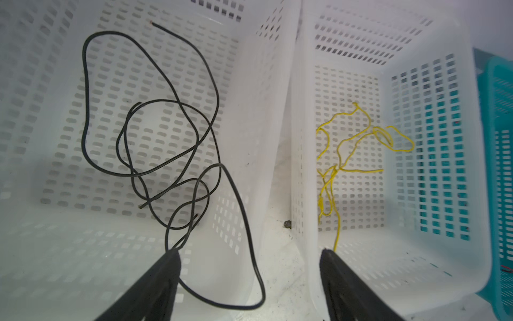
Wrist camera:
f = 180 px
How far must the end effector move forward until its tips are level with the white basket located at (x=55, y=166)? 114 mm
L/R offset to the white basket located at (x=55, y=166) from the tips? left by 213 mm
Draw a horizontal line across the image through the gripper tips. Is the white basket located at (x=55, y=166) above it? yes
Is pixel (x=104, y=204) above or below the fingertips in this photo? above
